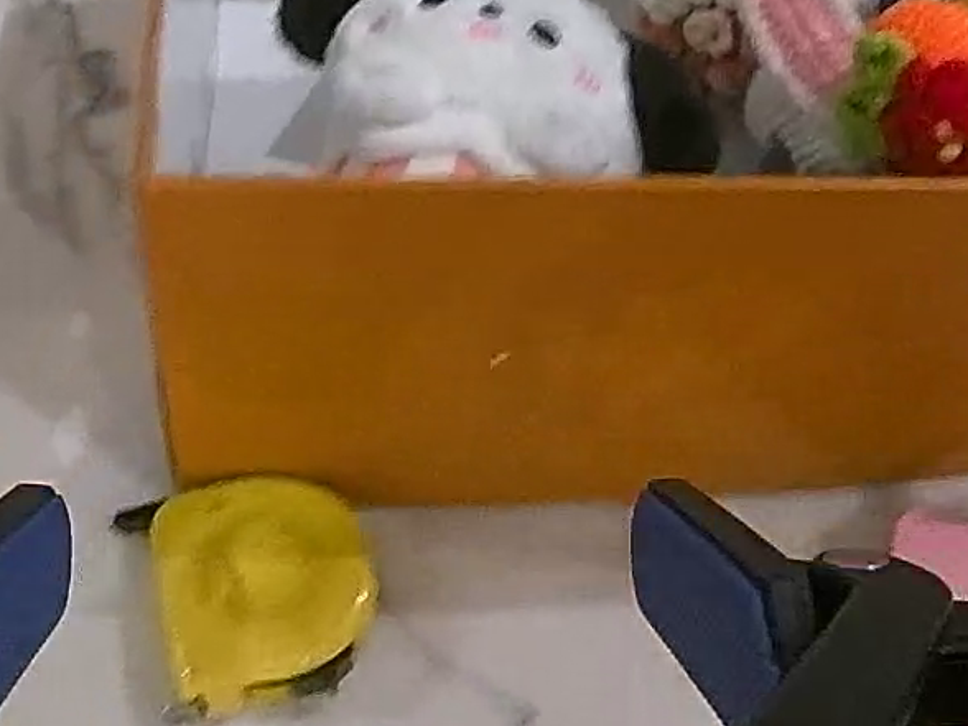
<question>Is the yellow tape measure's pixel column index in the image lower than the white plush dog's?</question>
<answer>Yes</answer>
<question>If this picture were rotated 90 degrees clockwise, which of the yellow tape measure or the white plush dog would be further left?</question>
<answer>The yellow tape measure</answer>
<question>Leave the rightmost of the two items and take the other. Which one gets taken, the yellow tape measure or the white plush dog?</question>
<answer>The yellow tape measure</answer>
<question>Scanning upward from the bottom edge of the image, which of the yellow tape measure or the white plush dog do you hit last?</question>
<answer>The white plush dog</answer>
